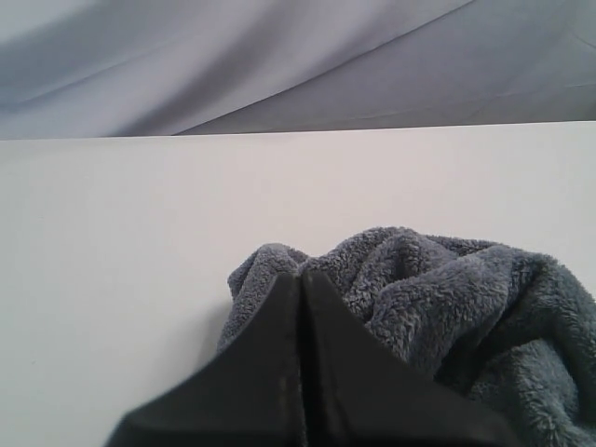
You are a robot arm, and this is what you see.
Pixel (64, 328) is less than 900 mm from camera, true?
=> Yes
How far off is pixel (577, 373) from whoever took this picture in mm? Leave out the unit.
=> 211
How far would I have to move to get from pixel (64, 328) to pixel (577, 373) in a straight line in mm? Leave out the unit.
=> 360
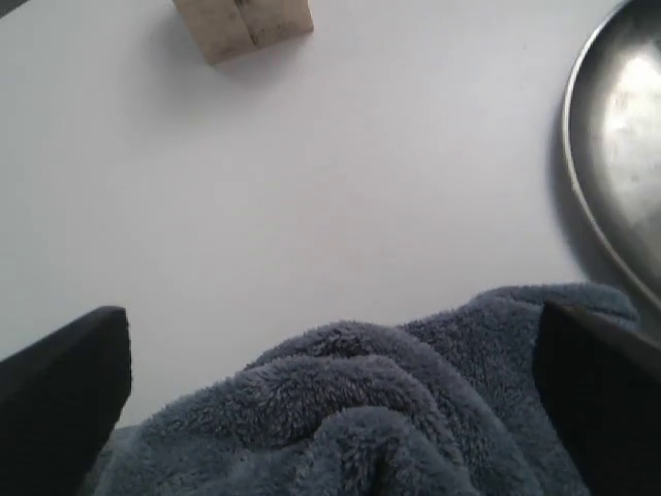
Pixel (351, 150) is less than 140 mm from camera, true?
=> No
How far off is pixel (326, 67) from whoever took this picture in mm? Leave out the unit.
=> 353
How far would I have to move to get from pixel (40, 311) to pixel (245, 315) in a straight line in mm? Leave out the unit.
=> 134
